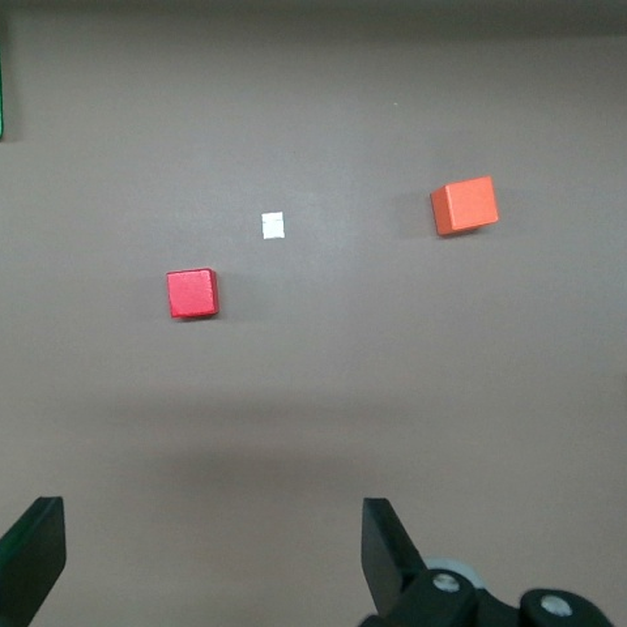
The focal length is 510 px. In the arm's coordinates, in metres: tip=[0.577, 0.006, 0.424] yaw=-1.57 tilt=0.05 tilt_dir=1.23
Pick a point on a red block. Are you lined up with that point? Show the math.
Red block: at (192, 288)
Where the gripper would land: (257, 345)
Error right in the picture ≈ -0.068 m
Error up in the picture ≈ 0.069 m
Picture right, in the arm's axes = (cos(yaw), sin(yaw)) = (cos(-1.57), sin(-1.57)) = (0.001, -1.000)
Picture up, in the arm's axes = (-sin(yaw), cos(yaw)) = (1.000, 0.001)
Move = error right · picture right + error up · picture up = -0.068 · (0.001, -1.000) + 0.069 · (1.000, 0.001) = (0.069, 0.068) m
New position = tip + move = (0.577, 0.006) + (0.069, 0.068) = (0.646, 0.074) m
Length of the move = √(0.069² + 0.068²) = 0.097 m
Lined up (within 0.02 m)? 0.097 ≥ 0.02, so no
